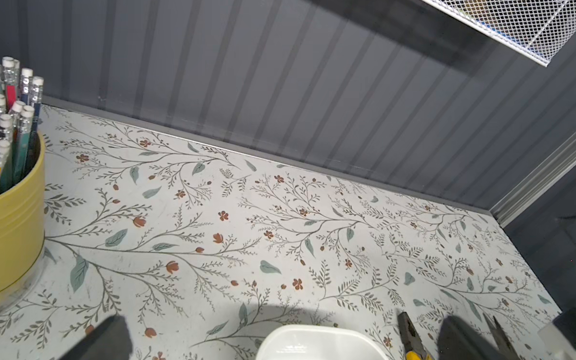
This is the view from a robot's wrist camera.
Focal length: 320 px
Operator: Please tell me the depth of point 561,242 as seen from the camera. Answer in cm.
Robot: 77.5 centimetres
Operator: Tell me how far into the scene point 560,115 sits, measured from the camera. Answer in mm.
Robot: 715 millimetres
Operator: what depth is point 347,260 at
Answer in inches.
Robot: 21.3 inches
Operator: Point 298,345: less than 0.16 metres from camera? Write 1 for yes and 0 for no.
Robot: 0
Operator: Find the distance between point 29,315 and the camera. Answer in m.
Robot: 0.318 metres
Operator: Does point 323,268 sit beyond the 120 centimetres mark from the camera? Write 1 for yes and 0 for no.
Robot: 0
